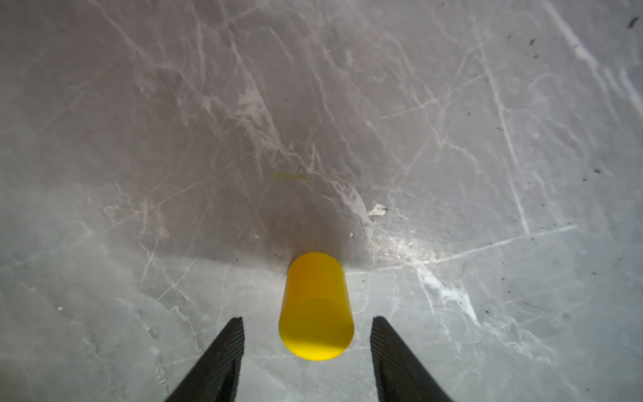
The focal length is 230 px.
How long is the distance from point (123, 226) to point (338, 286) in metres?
0.107

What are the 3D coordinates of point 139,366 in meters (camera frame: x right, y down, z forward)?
(-0.112, 0.095, 0.139)

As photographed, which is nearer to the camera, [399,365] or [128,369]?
[399,365]

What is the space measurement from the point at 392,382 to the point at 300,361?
0.259 feet

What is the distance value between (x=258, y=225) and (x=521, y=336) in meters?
0.153

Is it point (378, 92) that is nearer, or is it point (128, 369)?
point (378, 92)

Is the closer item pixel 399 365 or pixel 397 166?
pixel 399 365

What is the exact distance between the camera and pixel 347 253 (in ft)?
0.387

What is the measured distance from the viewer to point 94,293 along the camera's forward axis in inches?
4.80

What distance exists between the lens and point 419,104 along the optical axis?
0.319 feet

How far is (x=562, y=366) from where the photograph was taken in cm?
14.4

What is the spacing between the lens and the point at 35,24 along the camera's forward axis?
83 mm

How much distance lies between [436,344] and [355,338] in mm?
46

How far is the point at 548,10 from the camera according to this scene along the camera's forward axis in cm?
8.9

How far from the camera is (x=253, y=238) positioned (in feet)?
0.373

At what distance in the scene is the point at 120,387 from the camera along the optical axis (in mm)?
145

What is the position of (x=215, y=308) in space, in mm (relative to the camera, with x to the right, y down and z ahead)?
(-58, 55, 127)

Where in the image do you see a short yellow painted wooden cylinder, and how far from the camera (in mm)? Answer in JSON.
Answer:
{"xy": [316, 299], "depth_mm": 91}
